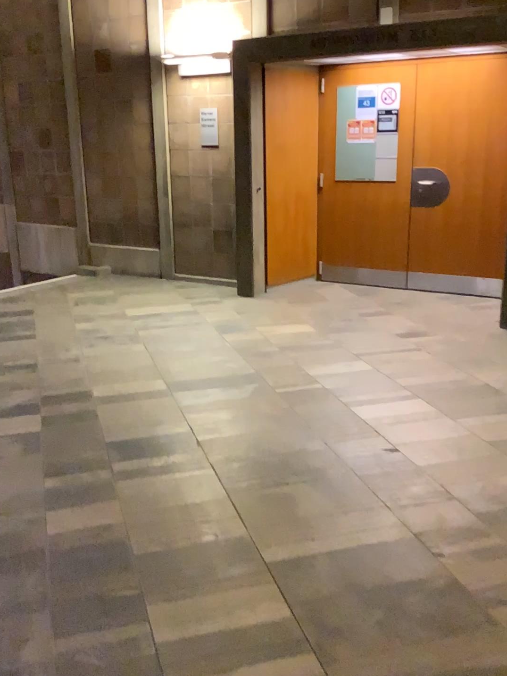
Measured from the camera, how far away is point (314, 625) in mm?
2356

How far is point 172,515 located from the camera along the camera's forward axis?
9.89ft

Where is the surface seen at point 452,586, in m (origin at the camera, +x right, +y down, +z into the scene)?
(0.67, 0.84, 2.55)

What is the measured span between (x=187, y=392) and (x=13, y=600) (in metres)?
2.03

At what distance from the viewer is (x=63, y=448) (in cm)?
367

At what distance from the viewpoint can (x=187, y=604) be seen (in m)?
2.46

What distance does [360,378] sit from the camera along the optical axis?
15.3 feet

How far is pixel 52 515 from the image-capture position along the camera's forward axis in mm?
3027

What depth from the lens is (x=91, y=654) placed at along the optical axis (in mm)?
2228

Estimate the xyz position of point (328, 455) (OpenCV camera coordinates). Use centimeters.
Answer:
(35, 56, 356)

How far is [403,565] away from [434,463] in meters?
0.90

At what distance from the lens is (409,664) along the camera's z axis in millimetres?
2183

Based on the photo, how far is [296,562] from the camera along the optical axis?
8.84ft

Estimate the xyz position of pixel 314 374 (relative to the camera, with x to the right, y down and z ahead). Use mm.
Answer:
(381, 230, 4721)
